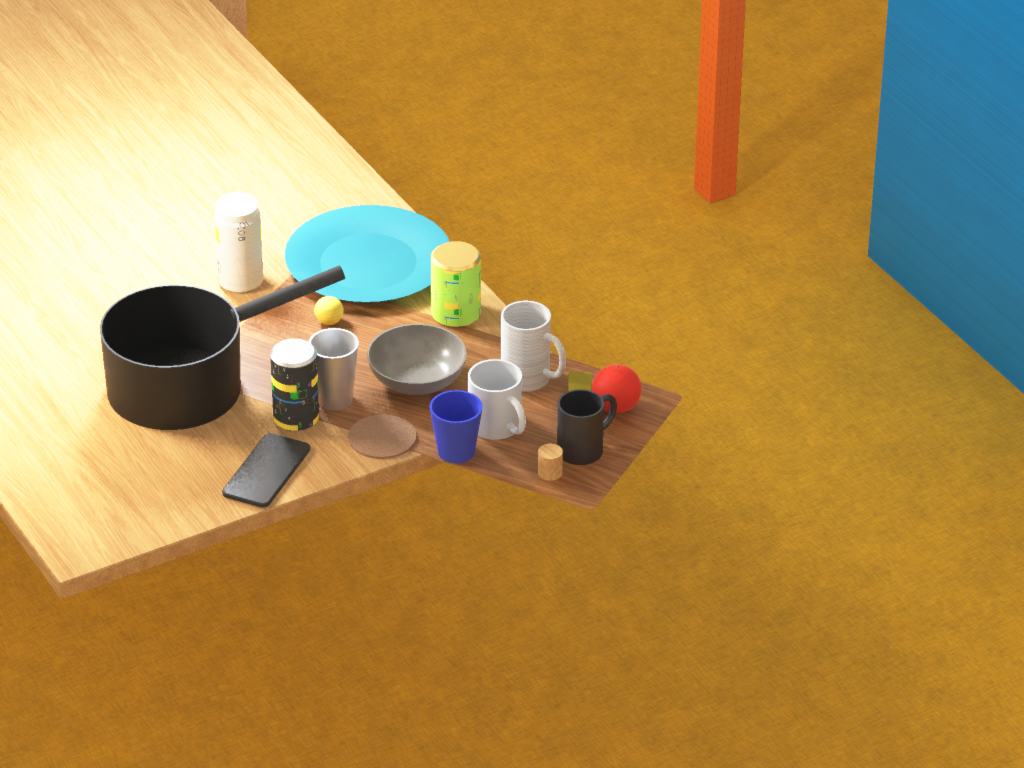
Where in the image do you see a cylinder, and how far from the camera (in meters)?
(550, 462), 4.985 meters

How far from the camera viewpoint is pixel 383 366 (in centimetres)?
519.2

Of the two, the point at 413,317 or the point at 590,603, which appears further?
the point at 590,603

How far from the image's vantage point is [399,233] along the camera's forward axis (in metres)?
5.469

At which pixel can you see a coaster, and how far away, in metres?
[382,436], 5.075 metres

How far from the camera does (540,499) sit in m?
6.126

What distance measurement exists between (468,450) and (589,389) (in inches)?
8.81

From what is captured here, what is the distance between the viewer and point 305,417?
16.648 ft

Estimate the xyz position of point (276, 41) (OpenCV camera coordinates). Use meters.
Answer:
(-0.483, -0.702, 7.294)

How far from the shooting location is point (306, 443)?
505.6 cm

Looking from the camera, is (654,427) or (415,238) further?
(415,238)

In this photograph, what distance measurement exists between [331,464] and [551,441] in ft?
1.037

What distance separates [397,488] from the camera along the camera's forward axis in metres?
6.147

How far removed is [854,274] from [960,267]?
0.291m

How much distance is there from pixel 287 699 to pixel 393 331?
0.799m

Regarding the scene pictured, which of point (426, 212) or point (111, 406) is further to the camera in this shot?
point (426, 212)

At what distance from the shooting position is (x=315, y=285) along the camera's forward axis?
5.150 m

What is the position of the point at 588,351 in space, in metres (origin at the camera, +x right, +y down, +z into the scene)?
(0.139, -0.059, 6.462)

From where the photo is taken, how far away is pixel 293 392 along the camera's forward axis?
16.542 feet
